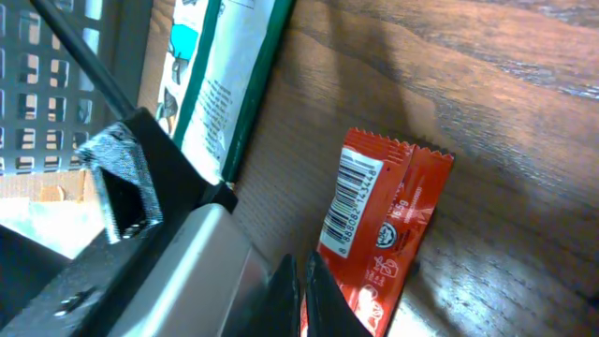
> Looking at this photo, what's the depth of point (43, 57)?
0.285 m
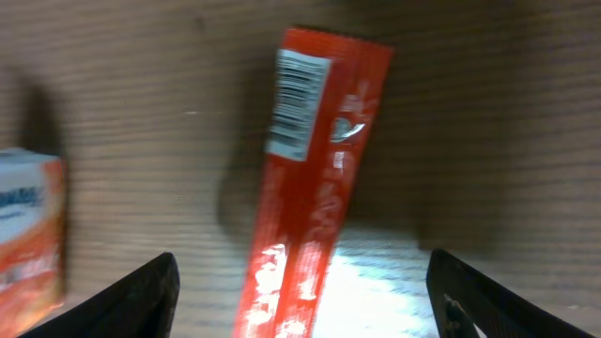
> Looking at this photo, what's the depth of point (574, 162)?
0.092 m
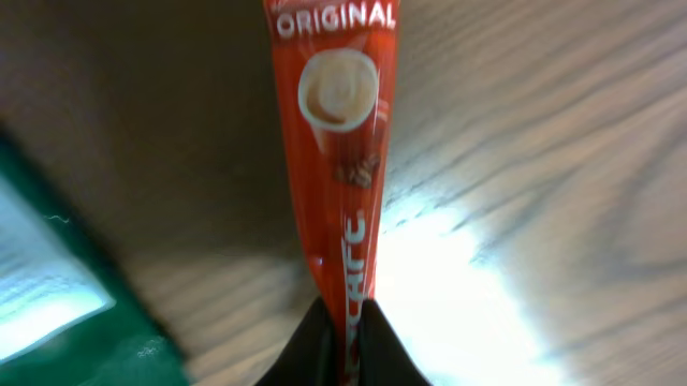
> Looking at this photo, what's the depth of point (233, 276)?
0.120 m
